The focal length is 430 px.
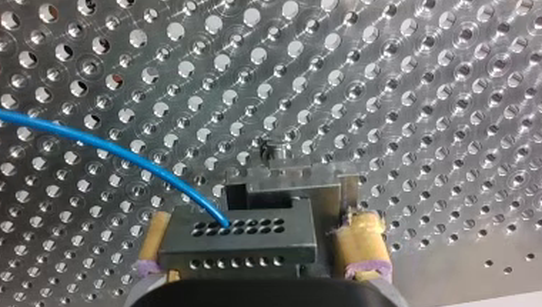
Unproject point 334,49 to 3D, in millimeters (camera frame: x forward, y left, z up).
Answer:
(233, -34, 56)

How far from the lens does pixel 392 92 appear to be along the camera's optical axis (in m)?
0.246

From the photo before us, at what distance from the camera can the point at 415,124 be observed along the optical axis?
0.257 metres

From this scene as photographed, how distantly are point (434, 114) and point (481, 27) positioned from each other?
0.169 ft

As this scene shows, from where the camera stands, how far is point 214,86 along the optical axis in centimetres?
23.8

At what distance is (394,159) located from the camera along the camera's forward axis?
267 millimetres

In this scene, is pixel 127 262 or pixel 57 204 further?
pixel 127 262

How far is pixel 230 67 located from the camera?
0.767 ft

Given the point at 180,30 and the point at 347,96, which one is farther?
the point at 347,96

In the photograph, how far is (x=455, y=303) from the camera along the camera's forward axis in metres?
0.331

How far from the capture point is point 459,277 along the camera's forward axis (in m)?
0.318

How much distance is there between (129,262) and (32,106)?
120 mm

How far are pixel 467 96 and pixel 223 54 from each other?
140 mm

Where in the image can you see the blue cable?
(99, 144)

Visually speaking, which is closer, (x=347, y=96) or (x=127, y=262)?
(x=347, y=96)

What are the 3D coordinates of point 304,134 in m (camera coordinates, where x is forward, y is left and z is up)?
(0.255, -0.020, 0.011)

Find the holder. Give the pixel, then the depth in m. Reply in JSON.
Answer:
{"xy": [284, 179], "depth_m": 0.129}

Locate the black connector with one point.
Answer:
(237, 240)

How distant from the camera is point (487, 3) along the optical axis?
0.745ft

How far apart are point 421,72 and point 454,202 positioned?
0.095m
